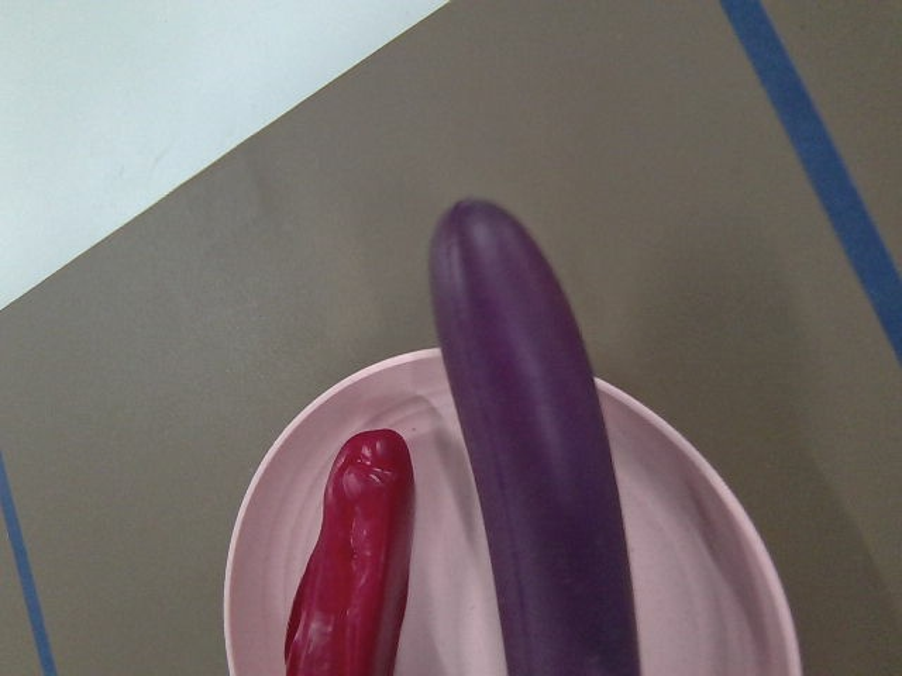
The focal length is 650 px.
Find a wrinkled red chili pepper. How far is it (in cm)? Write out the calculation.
Pixel: (348, 604)
Edges: (315, 547), (407, 566)
Size in pixels = sqrt((407 - 315)^2 + (566 - 547)^2) = 94 px
Real size: about 3.4 cm
Depth = focal length * real size / size in pixels = 650 * 3.4 / 94 = 23.5 cm
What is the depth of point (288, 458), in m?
0.251
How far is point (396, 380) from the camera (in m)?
0.236
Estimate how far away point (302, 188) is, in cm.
28.1
